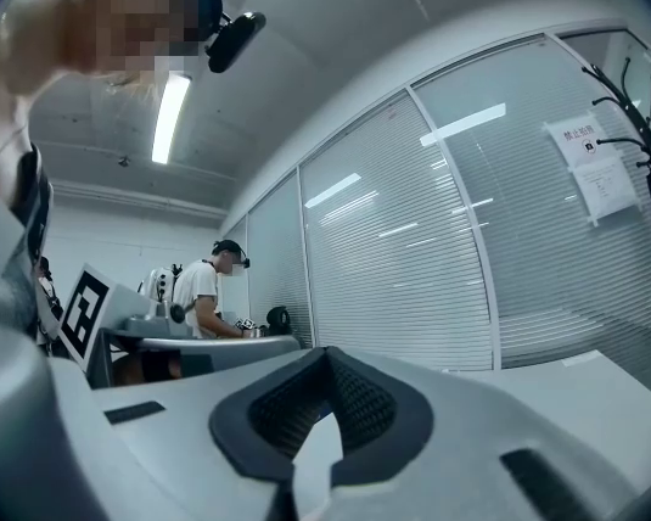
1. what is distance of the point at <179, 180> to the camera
about 262.8cm
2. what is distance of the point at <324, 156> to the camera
about 135.9cm
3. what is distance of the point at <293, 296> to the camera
about 146.8cm
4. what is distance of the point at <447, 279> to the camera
about 73.8cm
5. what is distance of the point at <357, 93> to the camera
about 113.5cm
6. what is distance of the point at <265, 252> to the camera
about 184.3cm
